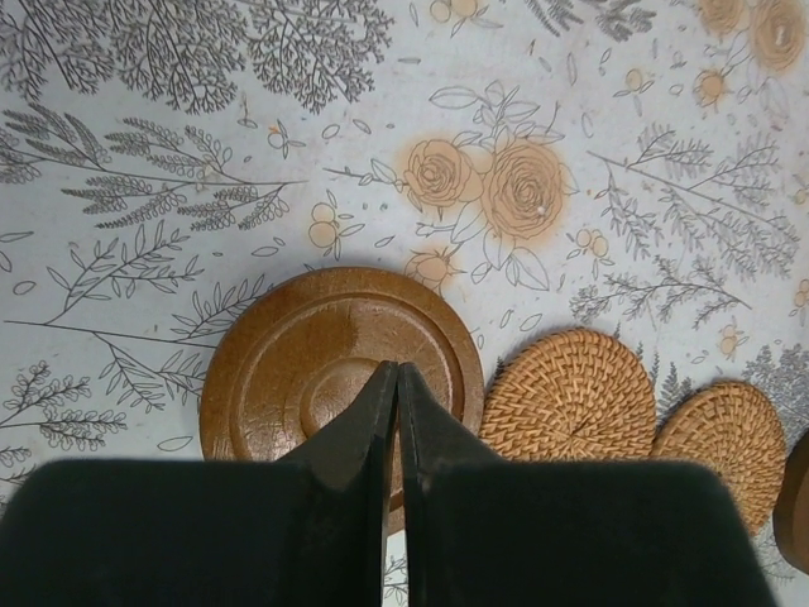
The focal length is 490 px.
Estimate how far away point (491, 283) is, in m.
0.21
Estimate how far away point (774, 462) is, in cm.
28.2
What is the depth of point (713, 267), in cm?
25.4
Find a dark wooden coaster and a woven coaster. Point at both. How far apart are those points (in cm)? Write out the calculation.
Dark wooden coaster: pixel (298, 354), depth: about 17.7 cm
Woven coaster: pixel (574, 398), depth: about 22.6 cm
Difference across the image: about 11.9 cm
Depth difference = 22.6 - 17.7 = 4.9 cm
Total distance = sqrt(difference across the image^2 + depth difference^2) = sqrt(11.9^2 + 4.9^2) = 12.9 cm
